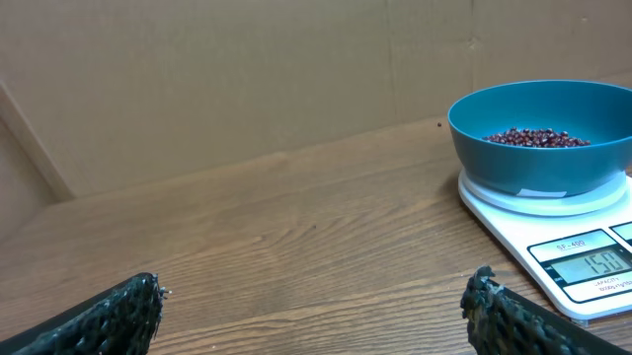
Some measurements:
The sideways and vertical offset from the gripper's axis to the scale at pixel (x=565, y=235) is 21.5 centimetres to the right and 9.2 centimetres down.
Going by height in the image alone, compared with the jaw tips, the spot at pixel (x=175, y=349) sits lower.
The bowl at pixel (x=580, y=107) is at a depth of 34.4 centimetres.
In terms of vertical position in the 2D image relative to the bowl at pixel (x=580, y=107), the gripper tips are further down.
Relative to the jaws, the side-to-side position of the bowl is 28.5 centimetres to the right.
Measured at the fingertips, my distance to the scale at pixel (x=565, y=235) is 28.0 centimetres.
